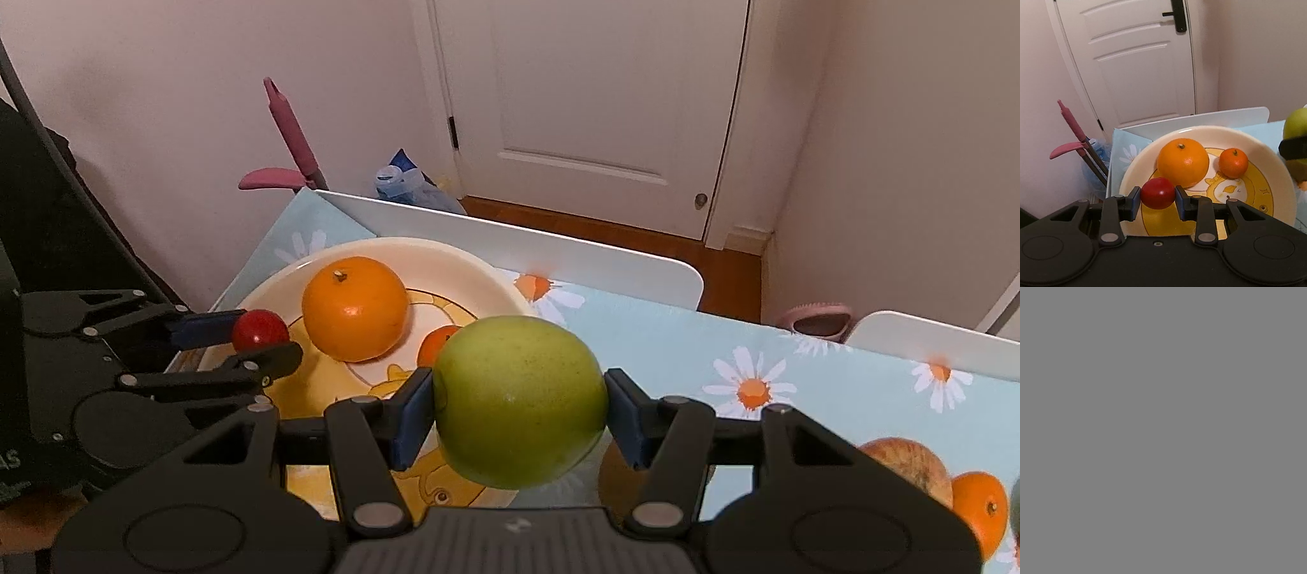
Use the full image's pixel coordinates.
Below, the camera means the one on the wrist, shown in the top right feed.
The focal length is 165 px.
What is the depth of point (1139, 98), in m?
1.133
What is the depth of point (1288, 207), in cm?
12.8
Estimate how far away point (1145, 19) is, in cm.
73.5
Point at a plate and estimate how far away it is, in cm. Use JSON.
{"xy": [1279, 177], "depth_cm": 15.8}
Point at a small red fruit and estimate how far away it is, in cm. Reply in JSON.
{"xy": [1158, 193], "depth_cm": 13.9}
